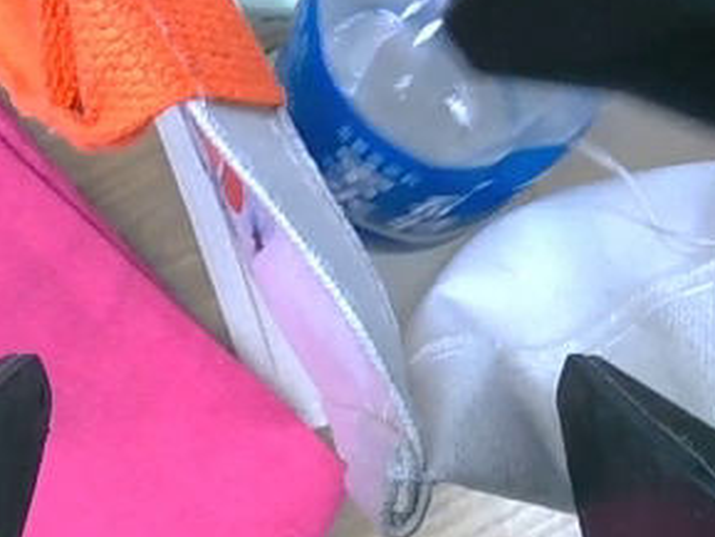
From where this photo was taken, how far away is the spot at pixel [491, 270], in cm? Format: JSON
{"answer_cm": 16.8}

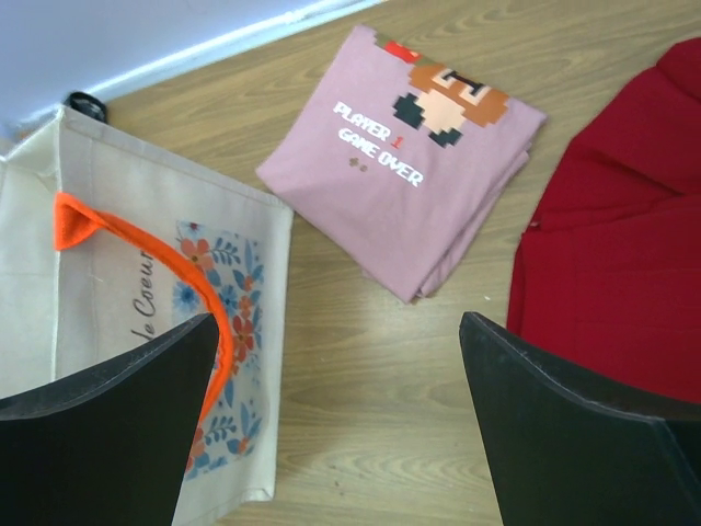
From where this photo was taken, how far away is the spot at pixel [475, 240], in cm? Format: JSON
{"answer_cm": 42.1}

